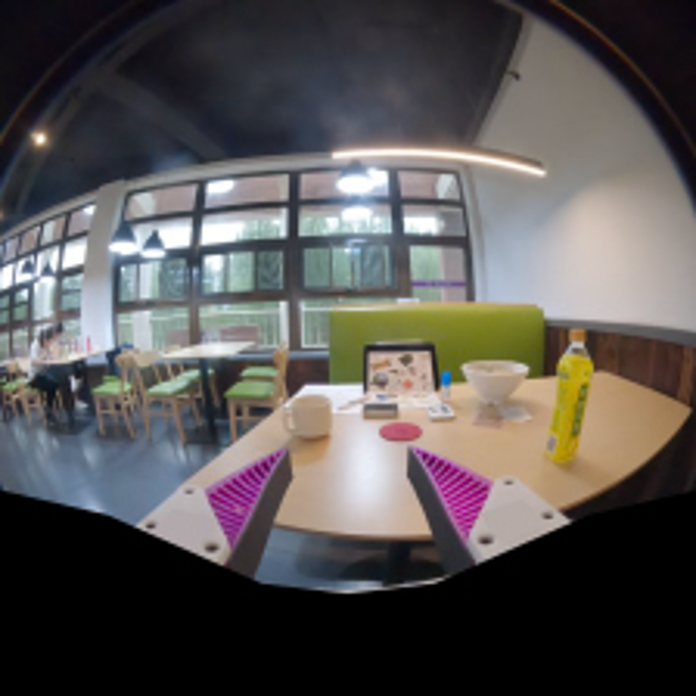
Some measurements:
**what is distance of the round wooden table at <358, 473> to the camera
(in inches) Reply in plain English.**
Around 15.6 in.

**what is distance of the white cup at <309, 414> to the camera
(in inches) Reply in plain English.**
Around 20.1 in.

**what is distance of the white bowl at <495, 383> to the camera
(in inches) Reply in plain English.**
Around 24.0 in.

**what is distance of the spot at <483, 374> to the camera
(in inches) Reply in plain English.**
Around 24.4 in.

